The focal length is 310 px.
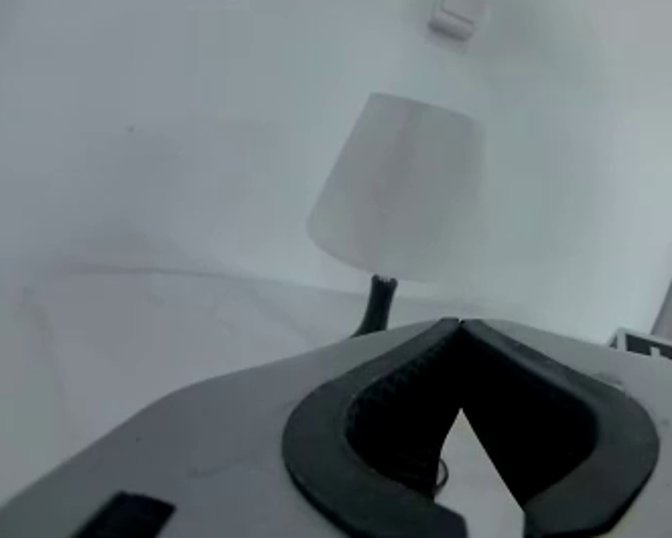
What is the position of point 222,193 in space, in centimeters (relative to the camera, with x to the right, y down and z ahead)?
(-20.7, -12.4, 56.4)

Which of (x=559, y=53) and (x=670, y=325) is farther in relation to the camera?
(x=670, y=325)

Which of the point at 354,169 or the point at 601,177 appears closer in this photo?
the point at 354,169

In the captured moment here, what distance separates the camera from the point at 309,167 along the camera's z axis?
53.9 cm

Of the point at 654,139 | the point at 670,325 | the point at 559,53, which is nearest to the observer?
the point at 559,53

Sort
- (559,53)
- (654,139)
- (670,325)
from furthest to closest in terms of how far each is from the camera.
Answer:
(670,325), (654,139), (559,53)

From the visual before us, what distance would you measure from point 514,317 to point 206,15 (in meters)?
0.903

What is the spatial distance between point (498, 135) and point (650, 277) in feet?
2.464

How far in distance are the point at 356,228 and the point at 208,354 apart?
0.280m

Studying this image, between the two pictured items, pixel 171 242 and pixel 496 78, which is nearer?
pixel 496 78

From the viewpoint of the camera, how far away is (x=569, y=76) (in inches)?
16.81

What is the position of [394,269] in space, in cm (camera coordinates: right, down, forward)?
(5.4, 0.1, 29.1)

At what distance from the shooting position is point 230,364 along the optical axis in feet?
1.422

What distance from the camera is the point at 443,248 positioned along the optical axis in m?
0.292

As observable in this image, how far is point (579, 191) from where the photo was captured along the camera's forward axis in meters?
0.541

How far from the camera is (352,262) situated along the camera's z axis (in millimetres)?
302

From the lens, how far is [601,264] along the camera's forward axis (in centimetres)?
62.9

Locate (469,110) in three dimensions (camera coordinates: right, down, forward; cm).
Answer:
(23.8, -29.1, 48.0)

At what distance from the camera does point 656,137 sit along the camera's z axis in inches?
18.33

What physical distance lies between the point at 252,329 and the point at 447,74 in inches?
21.29

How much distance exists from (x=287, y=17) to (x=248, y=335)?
20.08 inches

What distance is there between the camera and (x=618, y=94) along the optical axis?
430 millimetres

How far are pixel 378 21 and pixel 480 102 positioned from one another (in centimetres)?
24.7
